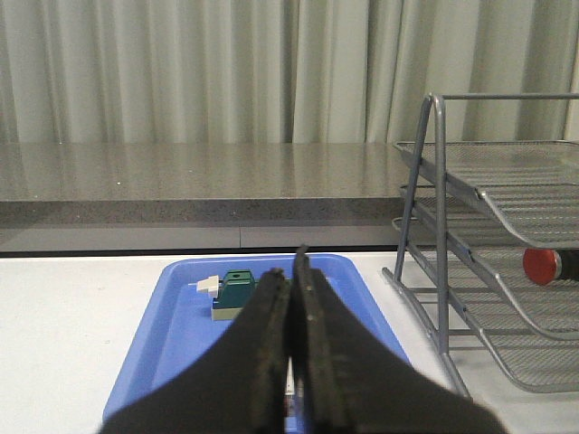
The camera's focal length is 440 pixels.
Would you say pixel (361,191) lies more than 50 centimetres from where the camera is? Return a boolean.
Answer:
true
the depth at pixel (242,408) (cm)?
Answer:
Roughly 6.3 centimetres from the viewpoint.
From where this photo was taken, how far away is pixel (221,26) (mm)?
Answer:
Depth: 1270 millimetres.
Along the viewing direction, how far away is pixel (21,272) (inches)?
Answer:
26.4 inches from the camera.
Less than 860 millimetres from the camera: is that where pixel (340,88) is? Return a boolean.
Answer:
false
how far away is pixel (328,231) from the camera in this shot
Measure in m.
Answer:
0.745 metres, roughly.
